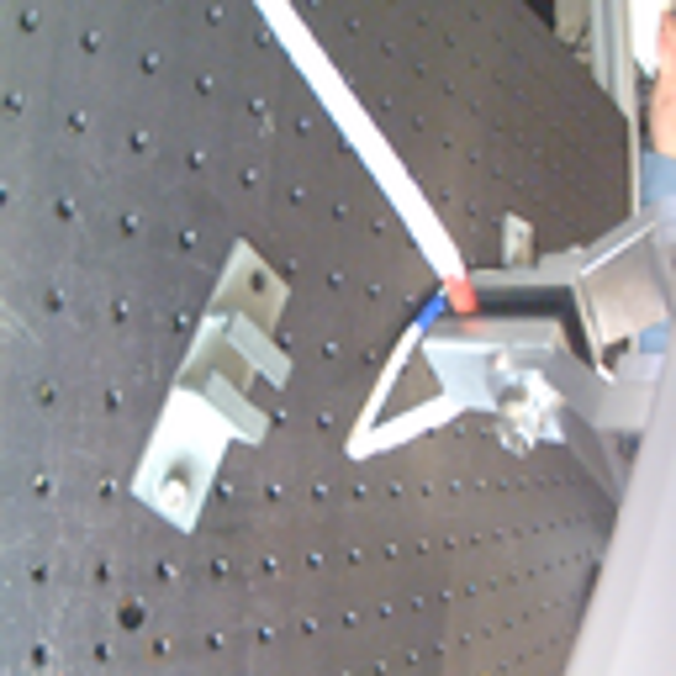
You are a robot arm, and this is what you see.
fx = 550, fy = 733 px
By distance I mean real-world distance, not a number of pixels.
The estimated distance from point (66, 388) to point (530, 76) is thirty-six centimetres.
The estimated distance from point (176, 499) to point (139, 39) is fourteen centimetres.
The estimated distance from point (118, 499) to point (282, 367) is eight centimetres.
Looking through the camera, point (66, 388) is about nineteen centimetres away.
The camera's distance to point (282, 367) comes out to twenty-two centimetres.
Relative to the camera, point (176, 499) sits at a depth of twenty-one centimetres.
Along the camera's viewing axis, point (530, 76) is thirty-nine centimetres out.
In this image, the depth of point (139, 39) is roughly twenty-one centimetres.
